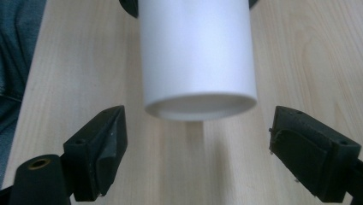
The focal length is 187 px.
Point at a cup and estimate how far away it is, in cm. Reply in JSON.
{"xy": [197, 55], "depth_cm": 7.5}
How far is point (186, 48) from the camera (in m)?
0.075
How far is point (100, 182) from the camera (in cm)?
6.6
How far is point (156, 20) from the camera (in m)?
0.081
